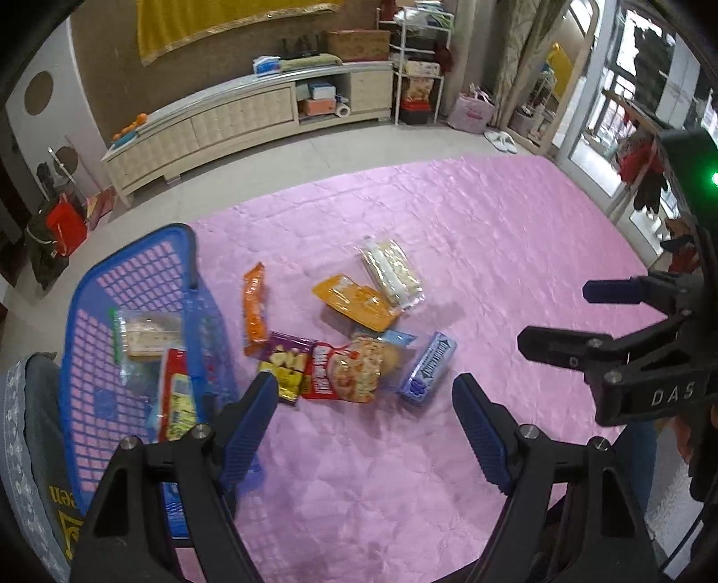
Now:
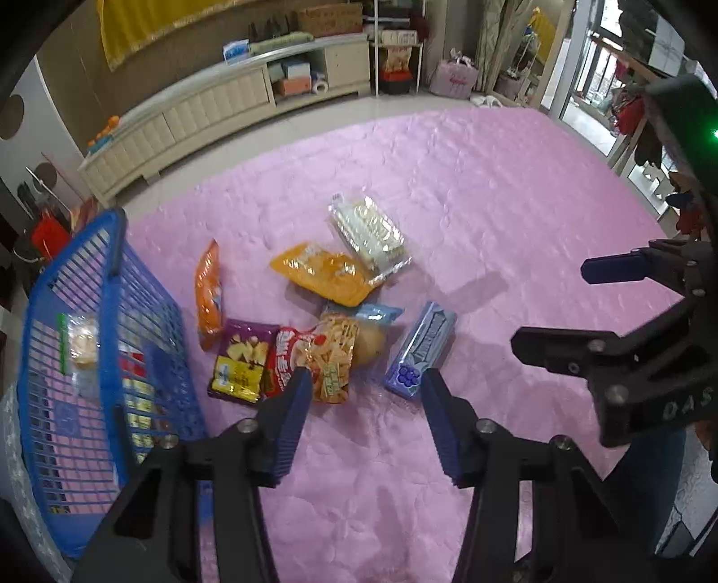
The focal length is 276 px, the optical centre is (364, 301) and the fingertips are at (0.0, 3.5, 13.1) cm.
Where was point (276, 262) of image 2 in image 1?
[317, 289]
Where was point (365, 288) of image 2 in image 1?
[388, 317]
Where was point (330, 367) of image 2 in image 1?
[362, 376]
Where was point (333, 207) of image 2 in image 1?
[364, 246]
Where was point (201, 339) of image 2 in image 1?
[246, 346]
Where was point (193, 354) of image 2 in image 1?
[235, 357]
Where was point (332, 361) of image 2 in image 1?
[363, 371]
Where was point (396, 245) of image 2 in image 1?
[413, 284]
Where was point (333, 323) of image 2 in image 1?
[364, 343]
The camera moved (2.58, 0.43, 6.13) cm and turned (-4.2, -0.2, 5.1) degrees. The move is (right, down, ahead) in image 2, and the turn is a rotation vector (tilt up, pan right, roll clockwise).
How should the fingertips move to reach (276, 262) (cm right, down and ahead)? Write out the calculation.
Match in image 1: (317, 289)
Lens distortion: too large to triangulate
Estimated depth ≈ 23.3 cm
Right of the camera ≈ -7.8 cm
Down from the camera ≈ -3.4 cm
From the fingertips = (right, down, depth) - fingertips = (-7.8, -3.4, 23.3) - (0.0, 3.5, 13.1) = (-7.8, -6.9, 10.2) cm
Between the fingers? no
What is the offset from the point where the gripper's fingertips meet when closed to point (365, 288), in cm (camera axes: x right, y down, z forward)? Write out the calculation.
Match in image 1: (388, 317)
Lens distortion: too large to triangulate
Estimated depth ≈ 22.6 cm
Right of the camera = (x - centre x) * depth / focal length = (365 - 364) * 22.6 / 276 = 0.1 cm
Down from the camera = (y - centre y) * depth / focal length = (288 - 301) * 22.6 / 276 = -1.1 cm
From the fingertips = (right, down, depth) - fingertips = (0.1, -1.1, 22.6) - (0.0, 3.5, 13.1) = (0.1, -4.6, 9.5) cm
Between the fingers? no
